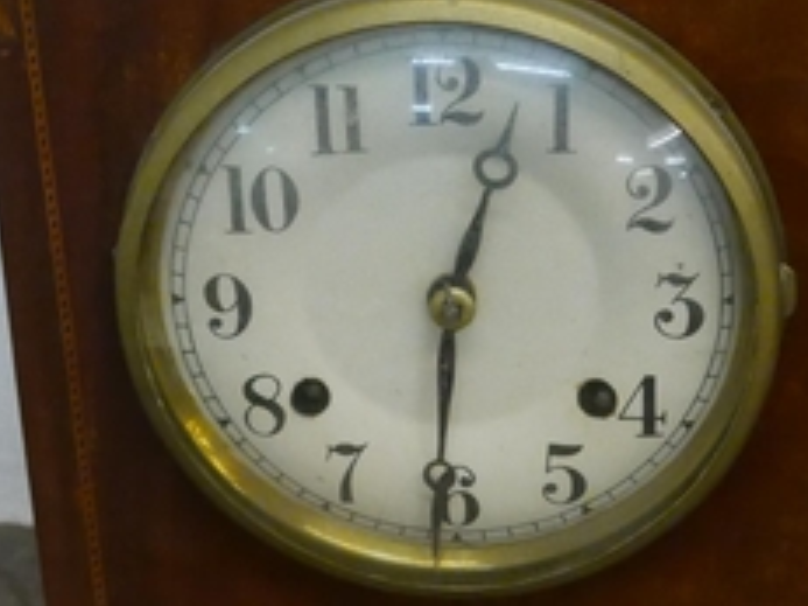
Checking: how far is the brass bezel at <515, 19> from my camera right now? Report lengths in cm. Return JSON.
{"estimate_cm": 62.0}

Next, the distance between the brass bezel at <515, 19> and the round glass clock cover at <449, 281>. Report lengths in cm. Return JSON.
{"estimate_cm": 7.1}

